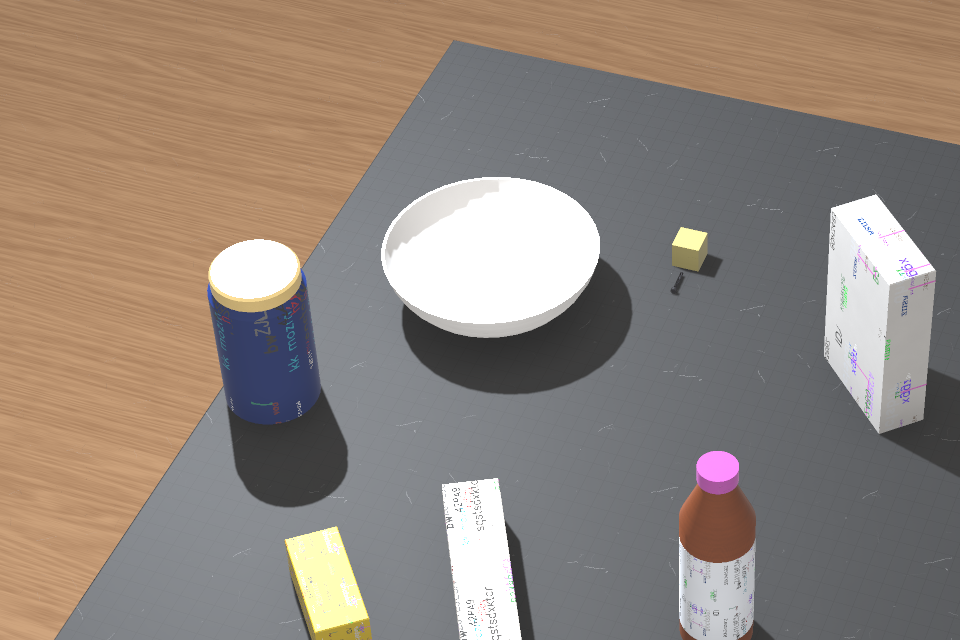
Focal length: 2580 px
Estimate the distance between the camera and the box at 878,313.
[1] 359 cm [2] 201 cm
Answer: 2
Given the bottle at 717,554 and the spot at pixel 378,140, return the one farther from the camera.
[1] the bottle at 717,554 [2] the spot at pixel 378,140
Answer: 2
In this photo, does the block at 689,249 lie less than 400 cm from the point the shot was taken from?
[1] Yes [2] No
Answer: 1
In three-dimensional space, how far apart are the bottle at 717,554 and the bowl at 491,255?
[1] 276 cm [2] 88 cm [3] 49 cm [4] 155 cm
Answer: 3
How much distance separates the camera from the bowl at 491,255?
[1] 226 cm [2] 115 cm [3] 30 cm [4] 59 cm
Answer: 1
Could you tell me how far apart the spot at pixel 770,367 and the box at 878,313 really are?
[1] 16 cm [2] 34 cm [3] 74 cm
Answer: 1
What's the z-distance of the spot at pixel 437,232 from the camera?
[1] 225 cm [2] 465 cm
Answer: 1
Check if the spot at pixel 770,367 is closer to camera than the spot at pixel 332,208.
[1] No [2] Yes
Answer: 2
